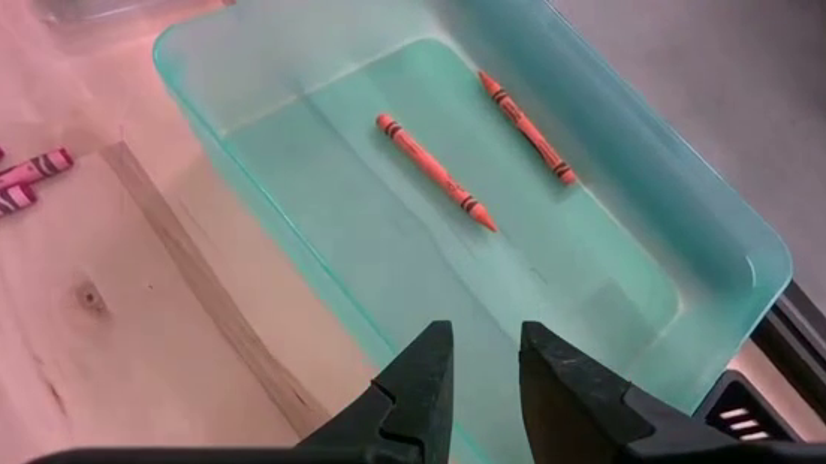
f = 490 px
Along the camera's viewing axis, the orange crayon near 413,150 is 27 cm out.
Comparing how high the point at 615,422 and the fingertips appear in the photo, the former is lower.
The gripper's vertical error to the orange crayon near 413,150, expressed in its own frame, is 2 cm up.
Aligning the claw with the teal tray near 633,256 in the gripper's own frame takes 10 cm right and 4 cm down.
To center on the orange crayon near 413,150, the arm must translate left.
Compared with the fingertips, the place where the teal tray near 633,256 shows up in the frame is higher.
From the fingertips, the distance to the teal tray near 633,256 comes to 21 cm.
